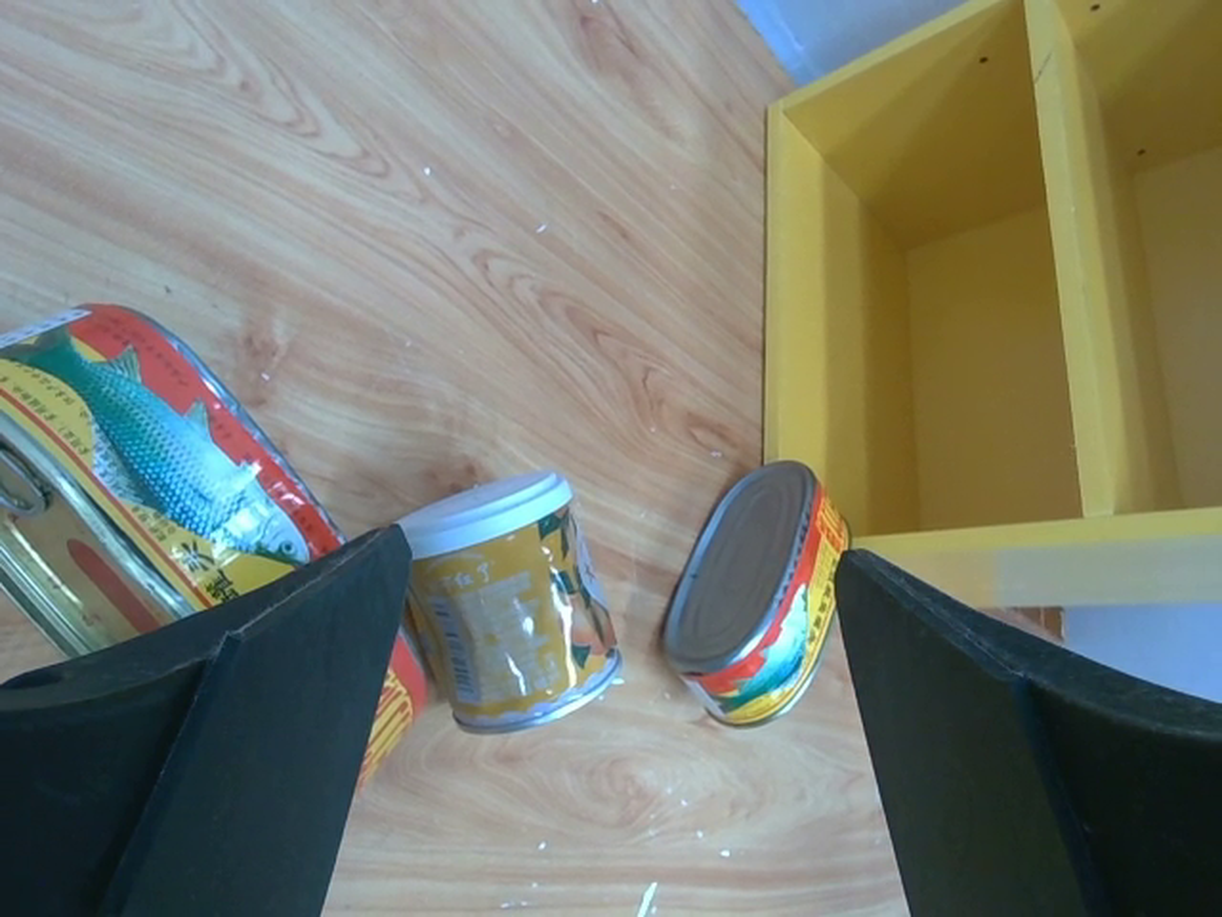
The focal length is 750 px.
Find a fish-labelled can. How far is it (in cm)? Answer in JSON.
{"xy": [749, 621], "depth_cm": 34.7}
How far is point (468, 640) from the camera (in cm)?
24.2
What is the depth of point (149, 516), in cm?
15.9
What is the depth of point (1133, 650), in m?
0.766
